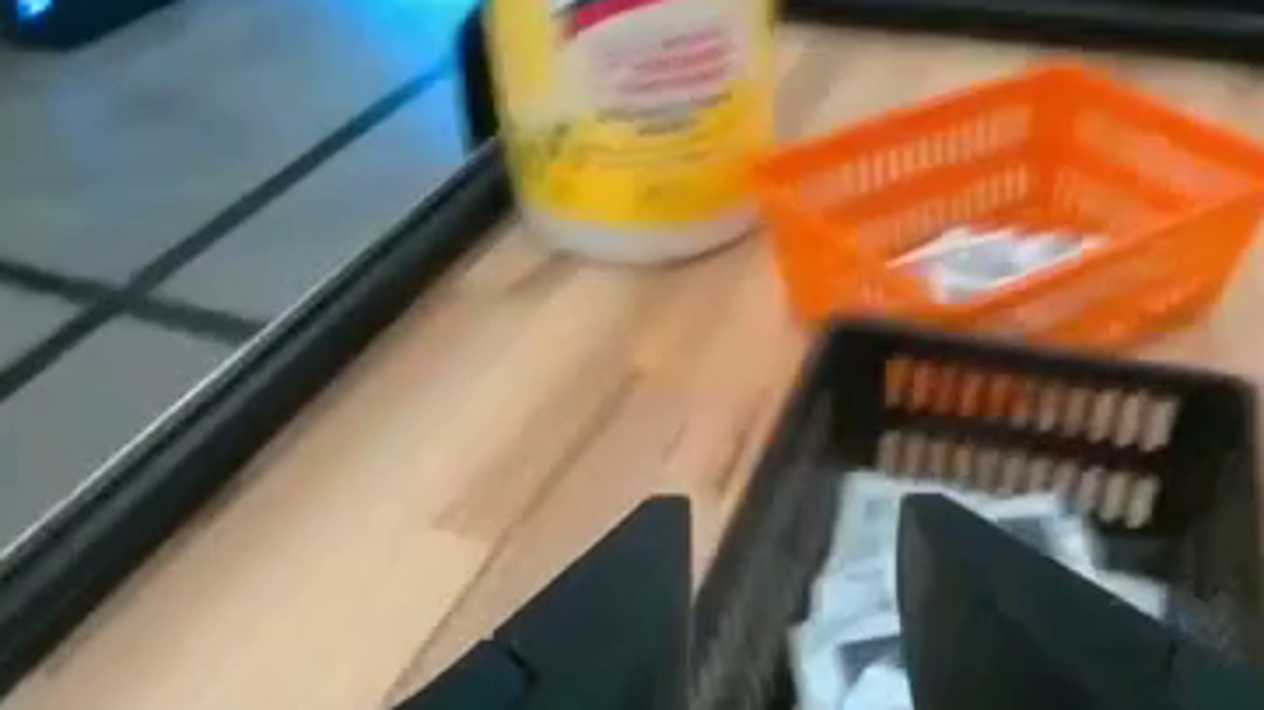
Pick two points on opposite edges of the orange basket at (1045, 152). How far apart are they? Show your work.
Physical size ≈ 16.9 cm
Opposite edges: (754, 175), (1259, 224)
Size in pixels = √((1259 - 754)² + (224 - 175)²) = 507 px
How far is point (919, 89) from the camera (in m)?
0.570
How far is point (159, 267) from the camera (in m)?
2.165
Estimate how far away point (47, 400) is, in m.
1.833
